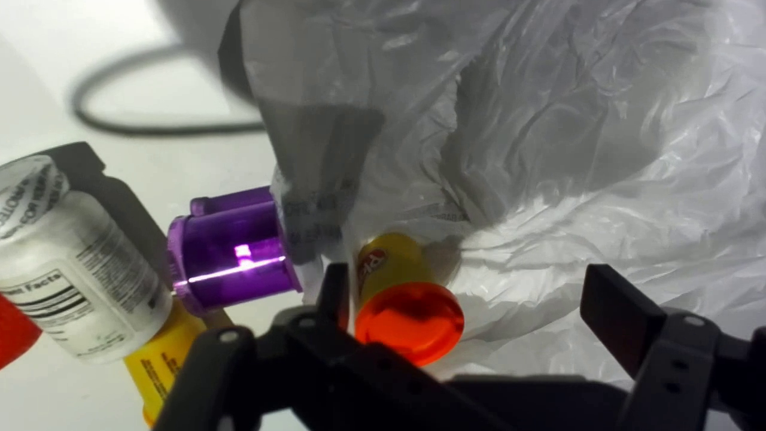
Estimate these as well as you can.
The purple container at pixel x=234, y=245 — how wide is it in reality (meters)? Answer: 0.046m
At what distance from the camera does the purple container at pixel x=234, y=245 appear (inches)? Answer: 7.3in
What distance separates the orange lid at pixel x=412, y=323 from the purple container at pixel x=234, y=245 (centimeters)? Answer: 8.6cm
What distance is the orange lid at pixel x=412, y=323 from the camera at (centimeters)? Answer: 20.0cm
